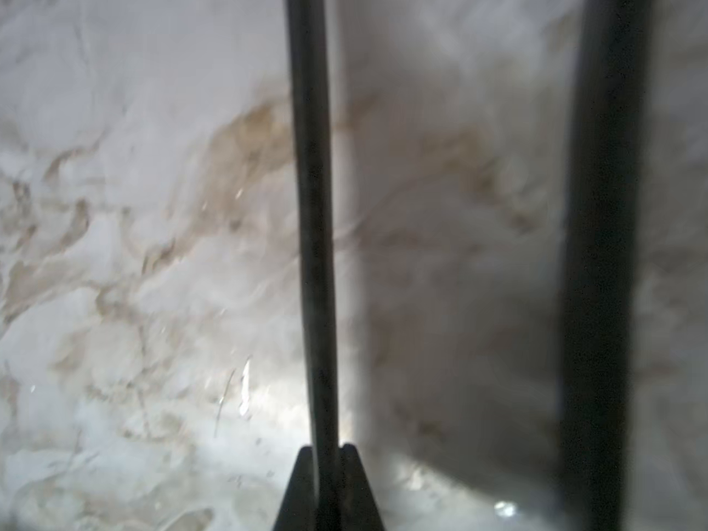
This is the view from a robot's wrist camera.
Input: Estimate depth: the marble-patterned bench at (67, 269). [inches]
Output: About 6 inches.
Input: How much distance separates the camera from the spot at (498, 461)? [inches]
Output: The depth is 4 inches.
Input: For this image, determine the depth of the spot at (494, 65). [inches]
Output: Its depth is about 4 inches.
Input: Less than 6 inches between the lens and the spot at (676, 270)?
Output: yes
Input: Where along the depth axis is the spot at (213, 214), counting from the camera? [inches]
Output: It's 5 inches away.
